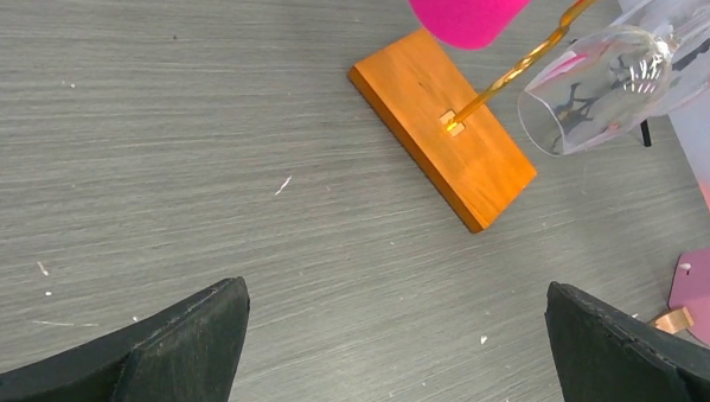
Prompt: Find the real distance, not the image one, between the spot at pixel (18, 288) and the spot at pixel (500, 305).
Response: 407 mm

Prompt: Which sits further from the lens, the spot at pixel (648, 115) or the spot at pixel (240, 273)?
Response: The spot at pixel (240, 273)

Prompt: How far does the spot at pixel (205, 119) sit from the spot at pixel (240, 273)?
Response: 137 mm

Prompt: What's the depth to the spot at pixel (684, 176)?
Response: 754 mm

